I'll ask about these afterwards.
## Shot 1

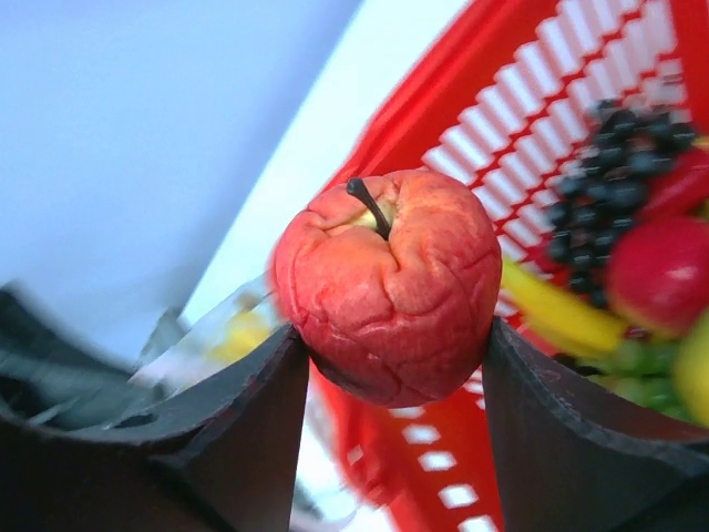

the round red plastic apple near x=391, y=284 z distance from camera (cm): 11
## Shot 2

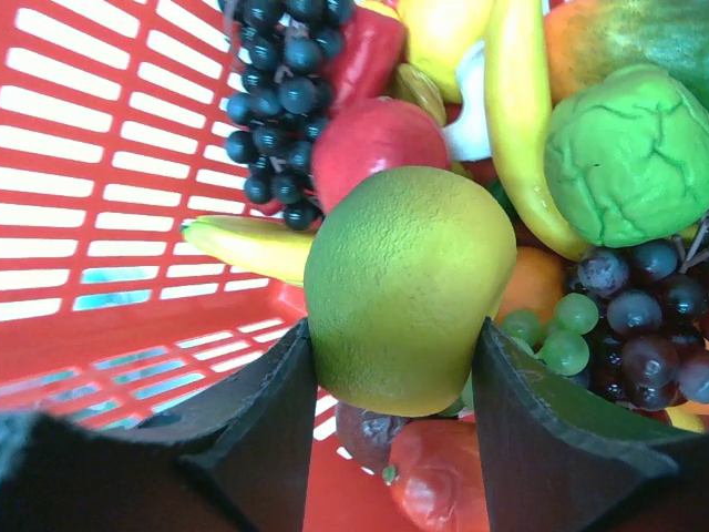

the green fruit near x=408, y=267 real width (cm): 5
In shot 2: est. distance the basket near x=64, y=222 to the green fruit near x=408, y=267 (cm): 20
